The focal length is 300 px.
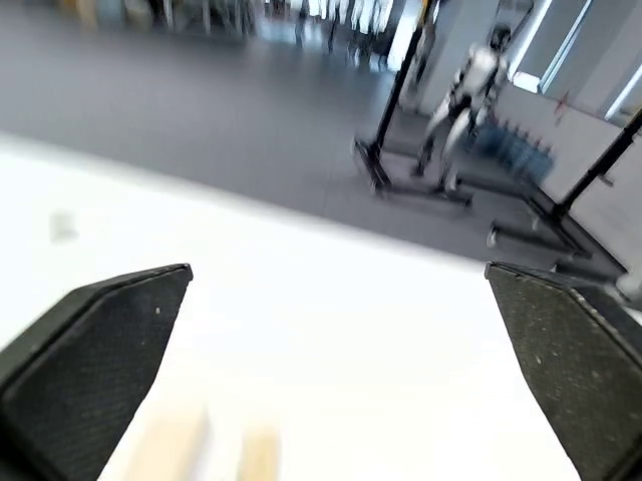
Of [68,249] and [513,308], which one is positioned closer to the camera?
[513,308]

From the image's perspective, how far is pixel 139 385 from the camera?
0.072 metres

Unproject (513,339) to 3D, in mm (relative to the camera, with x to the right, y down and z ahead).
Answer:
(49, 23, 83)

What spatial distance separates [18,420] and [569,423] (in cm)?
9.9

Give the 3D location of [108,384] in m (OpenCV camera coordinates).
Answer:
(-0.046, 0.027, 0.062)

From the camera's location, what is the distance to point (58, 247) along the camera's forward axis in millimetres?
318

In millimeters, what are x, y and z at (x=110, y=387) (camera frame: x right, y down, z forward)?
(-46, 27, 63)

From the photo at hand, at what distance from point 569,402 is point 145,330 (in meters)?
0.097

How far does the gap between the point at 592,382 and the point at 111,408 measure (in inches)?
3.79

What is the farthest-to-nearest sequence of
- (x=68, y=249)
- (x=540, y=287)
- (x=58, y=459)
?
(x=68, y=249) > (x=540, y=287) > (x=58, y=459)

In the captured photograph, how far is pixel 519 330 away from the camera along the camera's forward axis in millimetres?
81

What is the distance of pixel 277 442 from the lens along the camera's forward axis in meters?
0.234

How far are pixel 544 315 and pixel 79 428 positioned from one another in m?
0.098

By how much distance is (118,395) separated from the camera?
0.065m

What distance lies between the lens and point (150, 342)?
7.6cm

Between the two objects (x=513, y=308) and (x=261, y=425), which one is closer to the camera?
(x=513, y=308)

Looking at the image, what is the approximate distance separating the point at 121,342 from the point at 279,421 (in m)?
0.219

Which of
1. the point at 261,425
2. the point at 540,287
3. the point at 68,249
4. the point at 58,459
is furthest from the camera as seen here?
the point at 68,249

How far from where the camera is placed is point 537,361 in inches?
2.90

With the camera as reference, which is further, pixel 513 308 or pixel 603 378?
pixel 513 308

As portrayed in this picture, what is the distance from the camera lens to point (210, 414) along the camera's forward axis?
0.788ft

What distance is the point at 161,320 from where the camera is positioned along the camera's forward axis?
0.266ft
